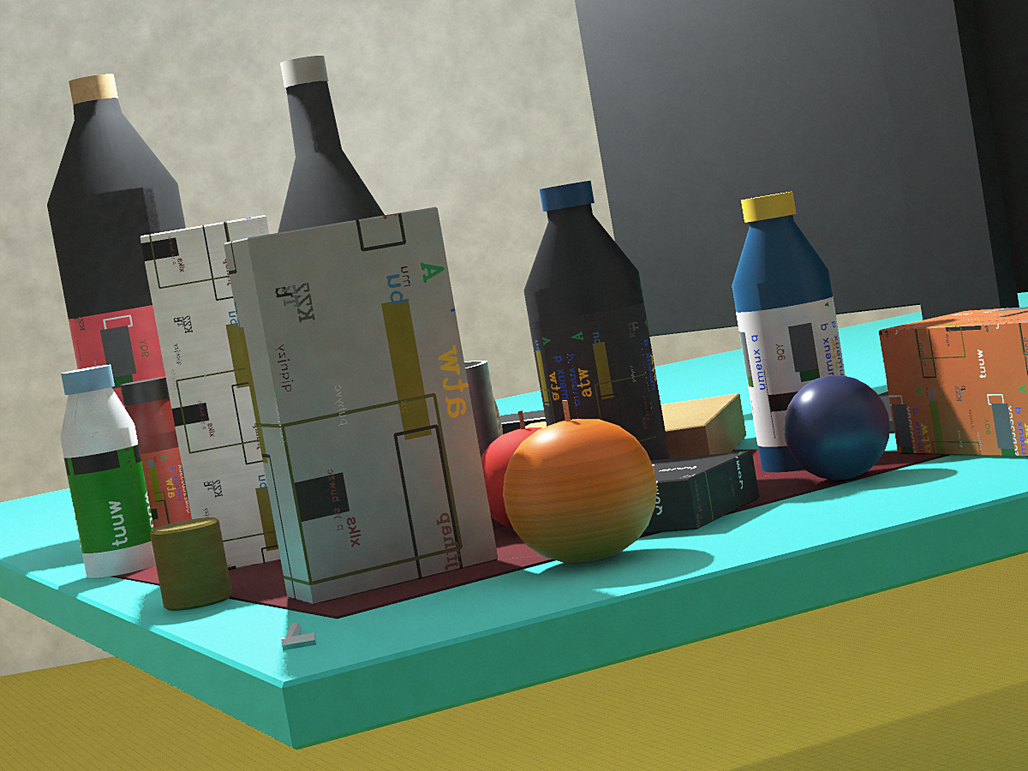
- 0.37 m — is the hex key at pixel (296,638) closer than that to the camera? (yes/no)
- no
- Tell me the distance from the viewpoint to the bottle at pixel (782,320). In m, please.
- ~1.185 m
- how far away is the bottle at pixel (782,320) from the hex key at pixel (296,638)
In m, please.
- ~0.394 m
